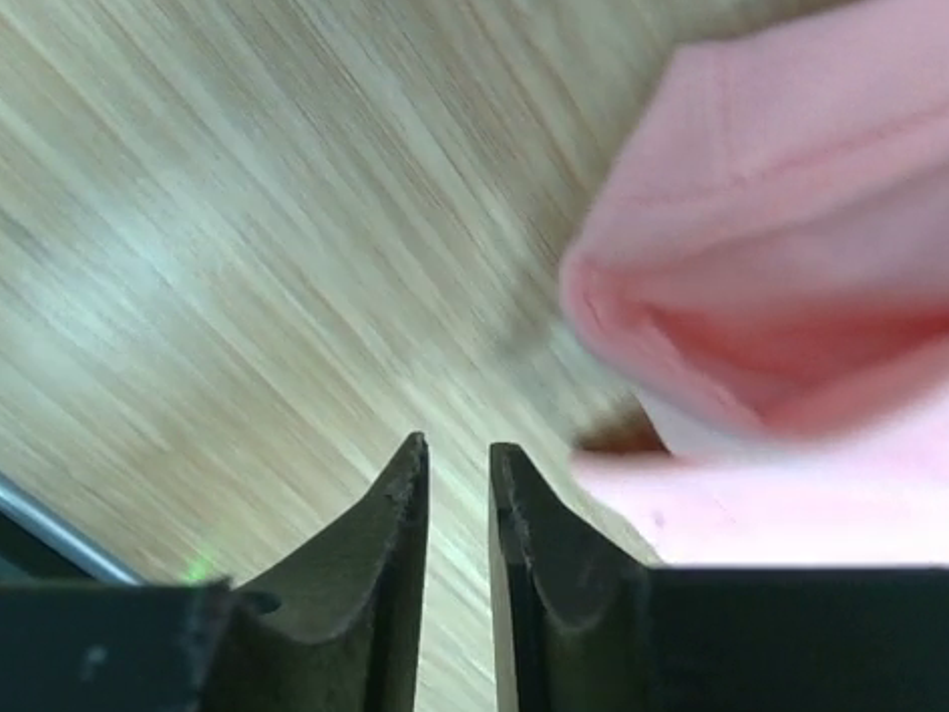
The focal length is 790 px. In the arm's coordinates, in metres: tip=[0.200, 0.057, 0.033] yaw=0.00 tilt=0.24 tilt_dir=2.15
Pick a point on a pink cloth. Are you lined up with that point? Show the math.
Pink cloth: pixel (843, 262)
Where the gripper would land: (477, 383)
Gap right in the image: about 0.062 m
Gap up in the image: about 0.040 m
Image right, in the arm's axes = (cos(yaw), sin(yaw)) = (cos(0.00), sin(0.00)) = (1.000, 0.000)
Image up, in the arm's axes = (-sin(yaw), cos(yaw)) = (0.000, 1.000)
Move = gap right * image right + gap up * image up = 0.062 * (1.000, 0.000) + 0.040 * (0.000, 1.000) = (0.062, 0.040) m
Goal = tip + move = (0.200, 0.057) + (0.062, 0.040) = (0.262, 0.097) m
Distance to move = sqrt(0.062^2 + 0.040^2) = 0.074 m
Lined up (within 0.02 m)? 0.074 >= 0.02, so no
